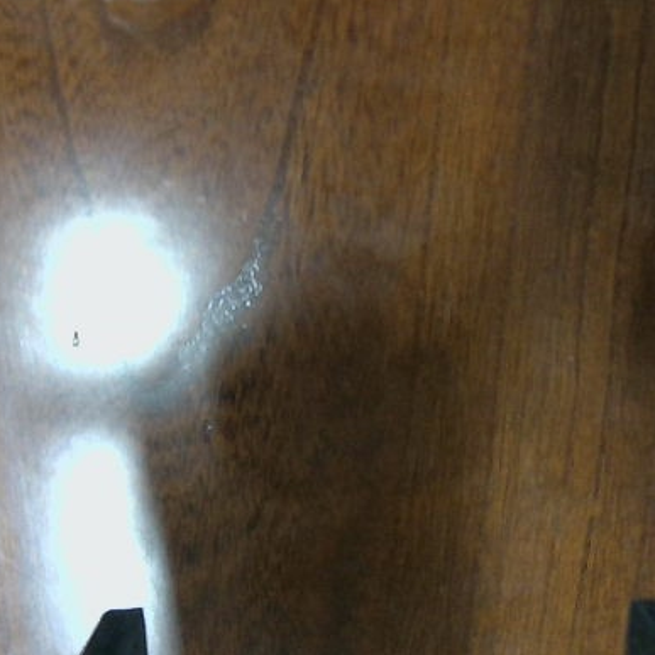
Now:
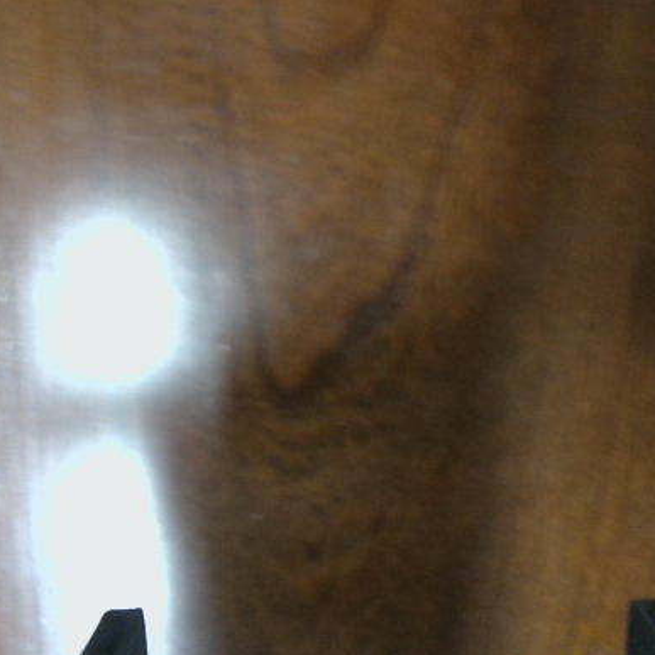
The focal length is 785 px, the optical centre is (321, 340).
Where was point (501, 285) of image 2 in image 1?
[369, 265]
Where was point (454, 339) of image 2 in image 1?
[324, 325]
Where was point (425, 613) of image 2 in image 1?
[320, 613]
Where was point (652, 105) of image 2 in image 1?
[514, 63]
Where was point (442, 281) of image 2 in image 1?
[306, 265]
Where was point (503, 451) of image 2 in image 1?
[386, 440]
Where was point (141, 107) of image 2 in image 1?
out of view
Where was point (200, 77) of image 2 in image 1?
[28, 61]
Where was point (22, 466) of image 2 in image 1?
out of view
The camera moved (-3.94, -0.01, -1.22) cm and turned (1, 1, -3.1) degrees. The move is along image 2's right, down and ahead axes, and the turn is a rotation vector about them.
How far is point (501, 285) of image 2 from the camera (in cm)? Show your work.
In image 1: (369, 265)
Lens distortion: small
With the camera's turn undone = (369, 265) rotated by (-1, -1, 3.1) degrees = (359, 281)
Shift in x = 359 − 501 = -142 px
Pixels from centre = 359 − 321 = 38 px
Depth = (focal length × move right − pixels from centre × move ahead) / shift = (785 × (-3.94) − 38 × (-1.22)) / (-142) = (-3092.9 − (-46.36)) / (-142) = -3046.54 / (-142) = 21.5 cm
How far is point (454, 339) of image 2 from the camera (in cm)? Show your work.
In image 1: (324, 325)
Lens distortion: small
With the camera's turn undone = (324, 325) rotated by (-1, -1, 3.1) degrees = (311, 339)
Shift in x = 311 − 454 = -143 px
Pixels from centre = 311 − 321 = -10 px
Depth = (focal length × move right − pixels from centre × move ahead) / shift = (785 × (-3.94) − (-10) × (-1.22)) / (-143) = (-3092.9 − 12.2) / (-143) = -3105.1 / (-143) = 21.7 cm
